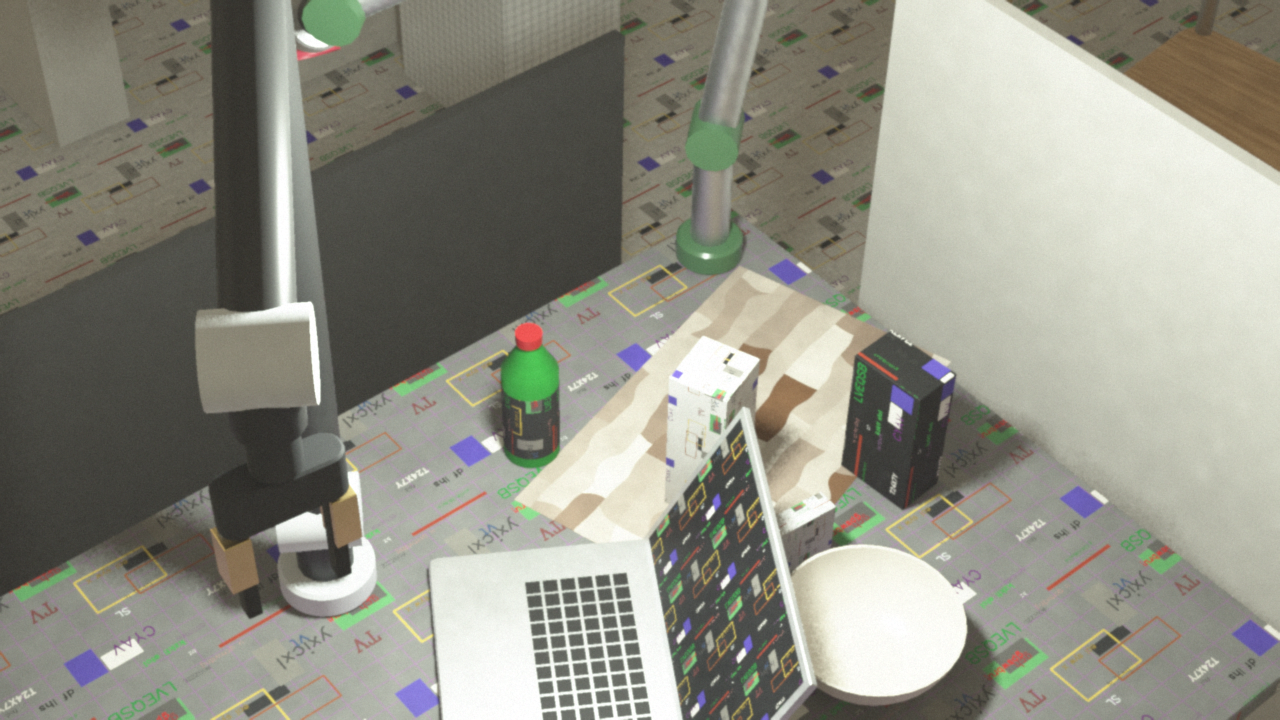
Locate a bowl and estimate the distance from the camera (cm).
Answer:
(877, 623), 222.0 cm

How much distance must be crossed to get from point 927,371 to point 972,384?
732mm

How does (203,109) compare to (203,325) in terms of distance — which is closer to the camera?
(203,325)

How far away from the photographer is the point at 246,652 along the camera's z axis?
218.5 cm

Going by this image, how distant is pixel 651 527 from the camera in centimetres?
228.1

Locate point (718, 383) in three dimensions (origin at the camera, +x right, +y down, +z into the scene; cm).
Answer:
(8.3, 2.5, 219.8)

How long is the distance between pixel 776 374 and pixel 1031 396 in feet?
1.74

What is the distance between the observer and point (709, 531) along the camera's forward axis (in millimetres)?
2159

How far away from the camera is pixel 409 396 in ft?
8.06

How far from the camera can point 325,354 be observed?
2.03m

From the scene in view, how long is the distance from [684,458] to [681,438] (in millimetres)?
30

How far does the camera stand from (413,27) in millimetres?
3946

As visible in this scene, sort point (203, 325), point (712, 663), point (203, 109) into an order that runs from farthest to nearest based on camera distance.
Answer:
point (203, 109), point (712, 663), point (203, 325)

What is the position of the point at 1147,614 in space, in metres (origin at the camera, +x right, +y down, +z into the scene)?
(0.548, 0.275, 2.242)

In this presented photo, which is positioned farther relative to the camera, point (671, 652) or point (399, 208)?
point (399, 208)

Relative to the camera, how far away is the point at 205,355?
1.55m

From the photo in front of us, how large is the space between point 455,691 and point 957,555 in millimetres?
577

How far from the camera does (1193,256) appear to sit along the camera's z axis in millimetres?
2493
